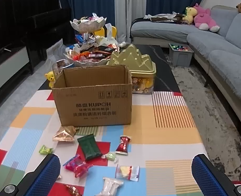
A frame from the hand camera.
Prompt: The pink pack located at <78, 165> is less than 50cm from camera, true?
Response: Yes.

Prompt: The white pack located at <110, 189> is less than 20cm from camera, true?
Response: No.

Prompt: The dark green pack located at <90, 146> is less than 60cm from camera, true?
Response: Yes.

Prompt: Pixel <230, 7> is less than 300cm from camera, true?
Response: Yes.

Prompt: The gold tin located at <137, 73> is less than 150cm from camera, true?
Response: Yes.

